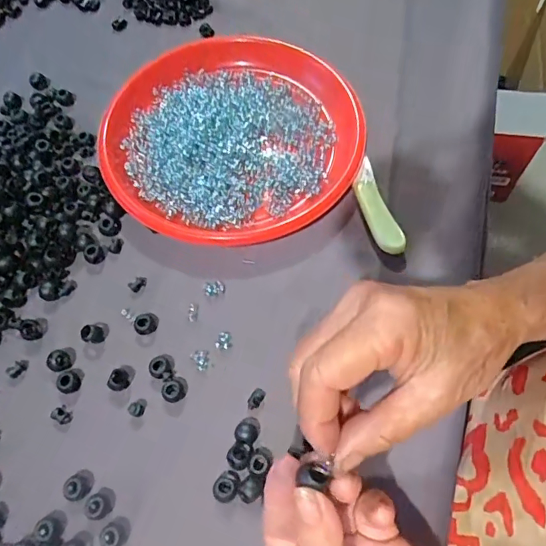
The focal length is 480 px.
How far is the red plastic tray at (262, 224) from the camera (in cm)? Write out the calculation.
Endpoints: (97, 141), (366, 141)
Physical size ≈ 24.2 cm
Apparent size = 366 - 97 = 269 px
Distance from the camera = focal length · physical size / apparent size = 480 · 24.2 / 269 = 43.2 cm
